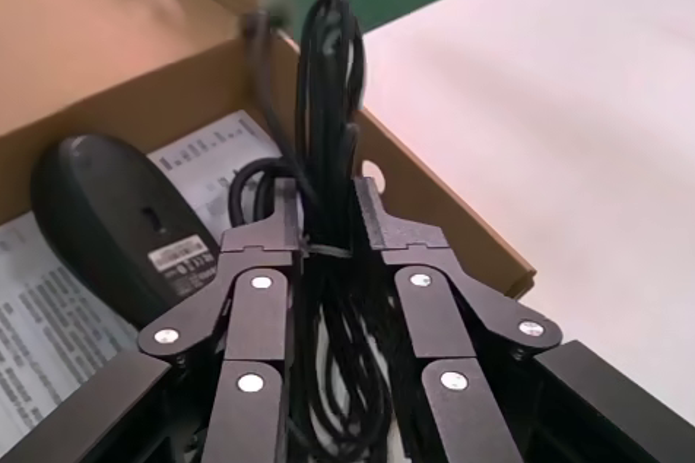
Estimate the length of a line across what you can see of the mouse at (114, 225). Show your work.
Physical span ≈ 5.5 cm
Endpoints: (66, 266), (170, 181)
Apparent span = sqrt((170 - 66)^2 + (266 - 181)^2) = 134 px
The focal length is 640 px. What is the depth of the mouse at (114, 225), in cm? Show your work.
Distance from the camera = focal length * physical span / apparent span = 640 * 5.5 / 134 = 26.3 cm
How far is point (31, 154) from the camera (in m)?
0.269
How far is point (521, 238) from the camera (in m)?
0.343
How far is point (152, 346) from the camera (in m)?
0.102
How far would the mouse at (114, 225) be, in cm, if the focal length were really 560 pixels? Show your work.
Distance from the camera = focal length * physical span / apparent span = 560 * 5.5 / 134 = 23.0 cm
